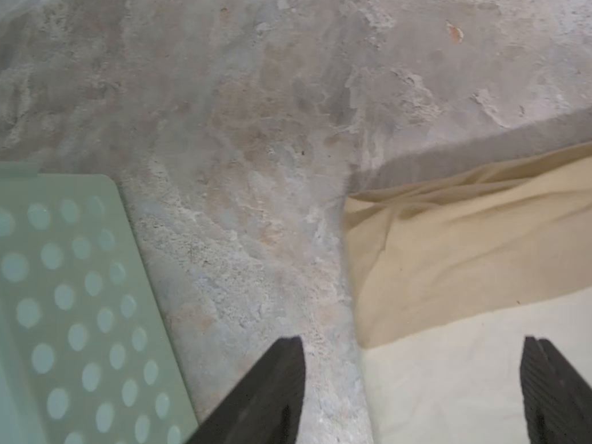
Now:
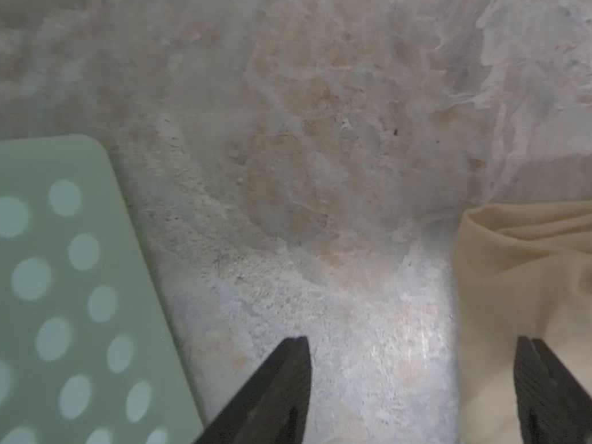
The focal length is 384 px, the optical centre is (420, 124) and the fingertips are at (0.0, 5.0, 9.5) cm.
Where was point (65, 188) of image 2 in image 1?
[95, 203]
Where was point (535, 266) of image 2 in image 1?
[380, 214]
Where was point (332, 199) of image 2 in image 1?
[265, 200]
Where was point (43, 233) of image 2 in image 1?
[86, 228]
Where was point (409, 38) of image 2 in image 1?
[306, 96]
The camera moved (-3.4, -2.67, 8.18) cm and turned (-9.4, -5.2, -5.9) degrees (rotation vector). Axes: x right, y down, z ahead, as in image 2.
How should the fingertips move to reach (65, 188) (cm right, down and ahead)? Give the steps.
Same point in image 1: (95, 203)
Lens distortion: small
Without the rotation = (95, 203) rotated by (9.4, 5.2, 5.9) degrees = (151, 107)
Disparity in x = 151 - 65 = 86 px
Pixels from centre = 151 - 420 = -269 px
Depth = (focal length * move right - pixels from centre * move ahead) / disparity = (384 * (-3.4) - (-269) * 8.18) / 86 = (-1305.6 - (-2200.42)) / 86 = 894.82 / 86 = 10.4 cm
Right of the camera = (x - centre x) * depth / focal length = (65 - 420) * 10.4 / 384 = -9.6 cm
Down from the camera = (y - centre y) * depth / focal length = (188 - 124) * 10.4 / 384 = 1.7 cm
Offset = (right, down, depth) - fingertips = (-9.6, 1.7, 10.4) - (0.0, 5.0, 9.5) = (-9.6, -3.3, 0.9) cm
Would closing now pinch that exact spot? no
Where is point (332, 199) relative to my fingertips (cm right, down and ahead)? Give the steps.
Same point in image 1: (265, 200)
Lens distortion: small
Without the rotation = (265, 200) rotated by (9.4, 5.2, 5.9) degrees = (303, 121)
Disparity in y = 121 - 199 = -78 px
Pixels from centre = 121 - 124 = -3 px
Depth = (focal length * move down - pixels from centre * move ahead) / disparity = (384 * (-2.67) - (-3) * 8.18) / (-78) = (-1025.28 - (-24.54)) / (-78) = -1000.74 / (-78) = 12.8 cm
Right of the camera: about -3.0 cm
Down from the camera: about 2.3 cm
Offset = (right, down, depth) - fingertips = (-3.0, 2.3, 12.8) - (0.0, 5.0, 9.5) = (-3.0, -2.7, 3.3) cm
Would closing now pinch that exact spot? no
